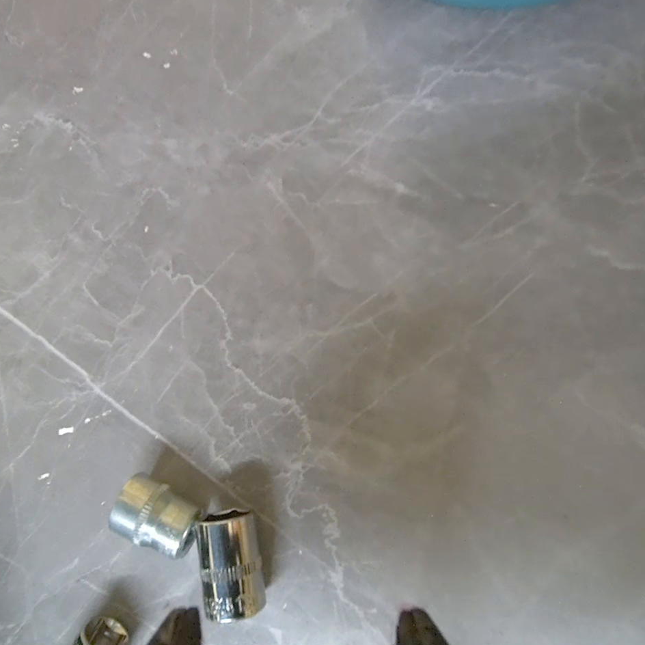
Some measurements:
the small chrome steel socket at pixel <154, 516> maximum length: 2.4 centimetres
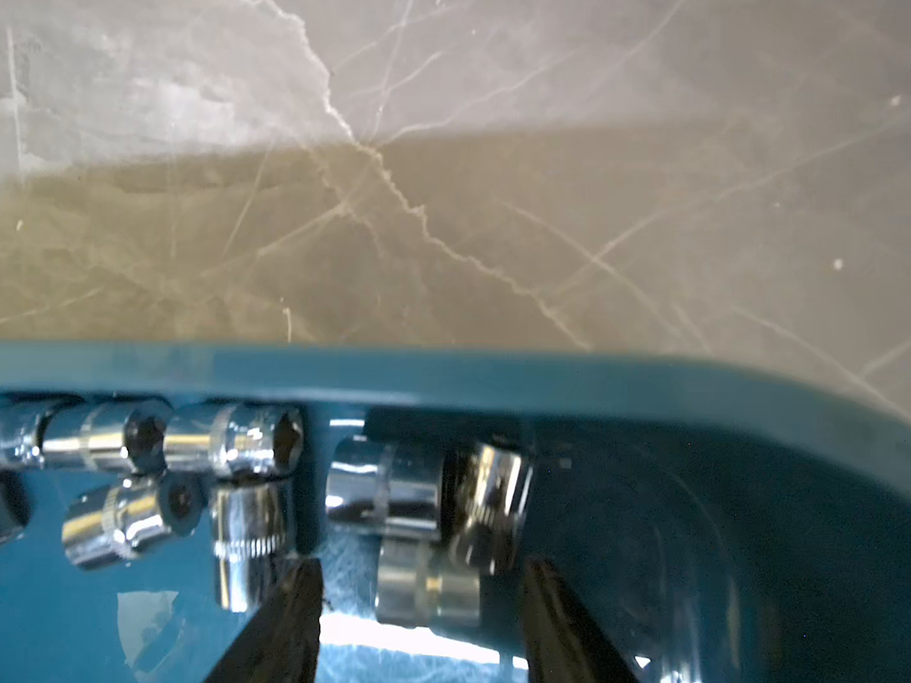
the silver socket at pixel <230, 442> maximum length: 3.3 centimetres
